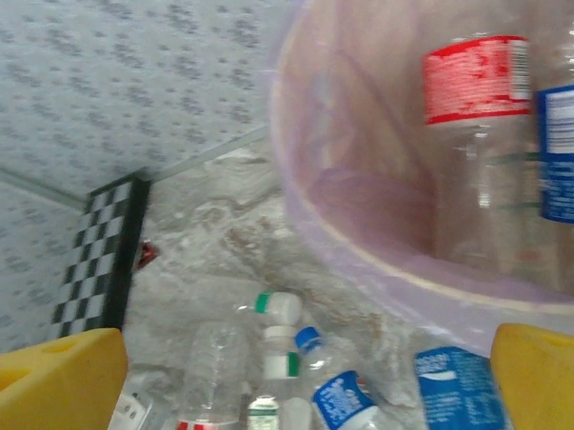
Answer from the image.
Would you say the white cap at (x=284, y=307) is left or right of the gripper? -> Left.
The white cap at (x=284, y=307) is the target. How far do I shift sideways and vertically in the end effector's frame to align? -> 3 cm to the left, then 24 cm down.
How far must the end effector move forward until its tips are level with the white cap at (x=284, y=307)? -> Approximately 29 cm.
